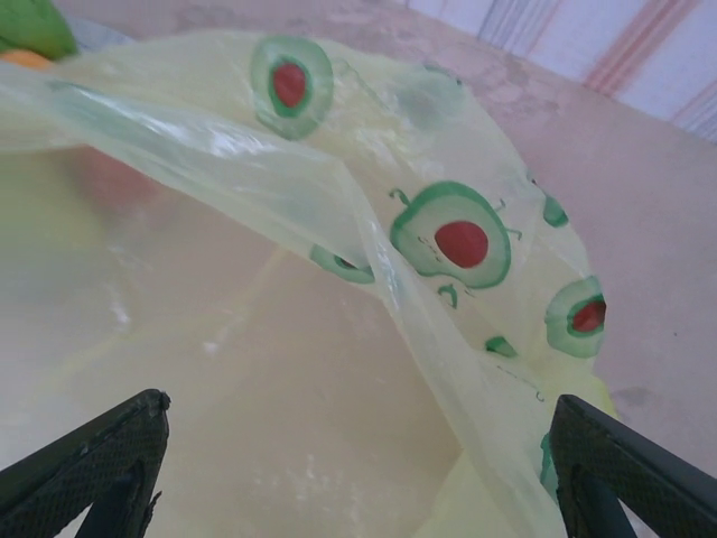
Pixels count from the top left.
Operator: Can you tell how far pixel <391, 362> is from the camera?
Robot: 12.2 inches.
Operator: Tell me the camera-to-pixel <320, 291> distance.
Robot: 12.8 inches.
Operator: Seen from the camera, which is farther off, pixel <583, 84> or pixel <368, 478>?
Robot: Pixel <583, 84>.
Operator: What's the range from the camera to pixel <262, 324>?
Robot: 12.1 inches.
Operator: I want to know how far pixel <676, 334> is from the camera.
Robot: 14.4 inches.
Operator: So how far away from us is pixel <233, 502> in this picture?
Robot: 10.2 inches.
